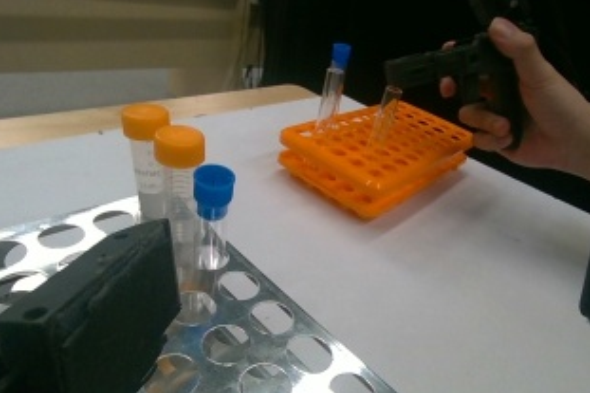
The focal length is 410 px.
I'm wondering how far the orange rack at x=367, y=175 is from the orange cap at x=145, y=116.
I'd say 21.2 centimetres.
Not the length, the width: how wide is the orange cap at x=145, y=116?
I'd say 1.9 centimetres.
